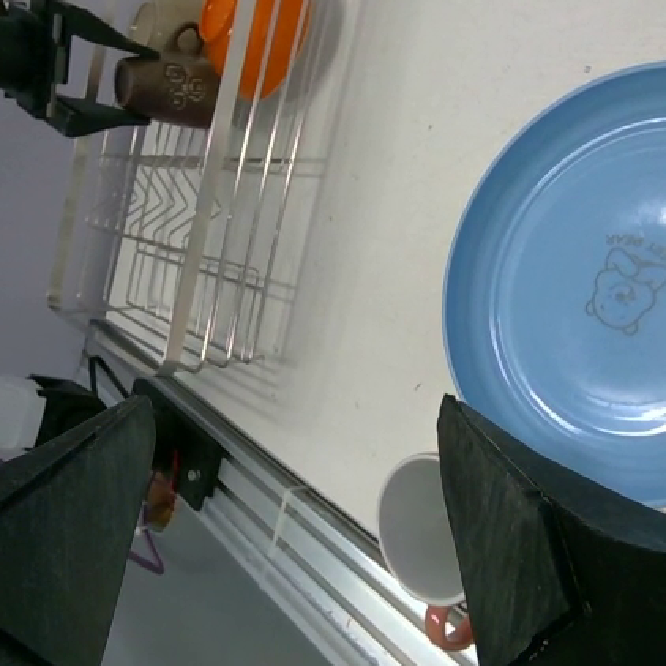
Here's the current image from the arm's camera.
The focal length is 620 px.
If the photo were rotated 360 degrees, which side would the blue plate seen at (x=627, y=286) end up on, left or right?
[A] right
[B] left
A
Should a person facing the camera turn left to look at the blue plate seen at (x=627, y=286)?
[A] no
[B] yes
B
